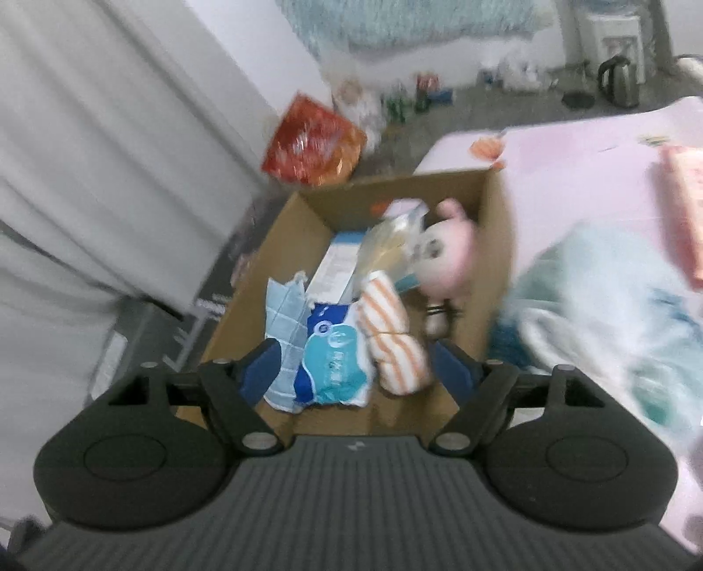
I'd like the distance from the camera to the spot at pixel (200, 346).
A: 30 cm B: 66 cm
B

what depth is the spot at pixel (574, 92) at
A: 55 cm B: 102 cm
B

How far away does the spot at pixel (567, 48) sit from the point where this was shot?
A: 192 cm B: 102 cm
B

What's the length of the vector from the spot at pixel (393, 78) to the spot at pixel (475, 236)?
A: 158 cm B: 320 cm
A

